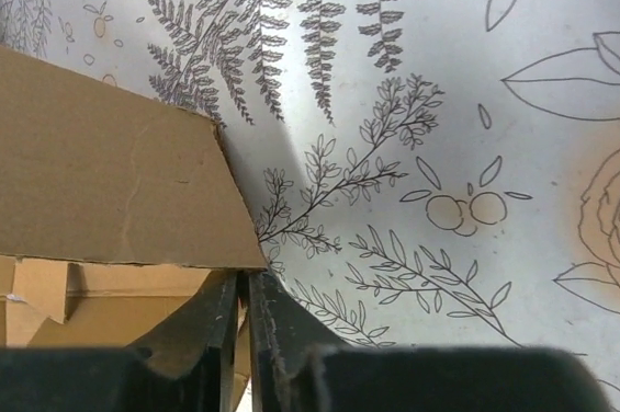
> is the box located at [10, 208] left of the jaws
yes
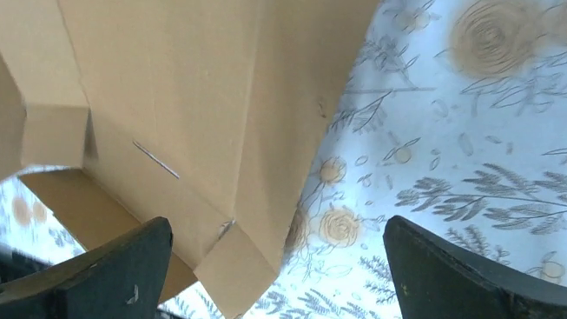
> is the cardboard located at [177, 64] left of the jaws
yes
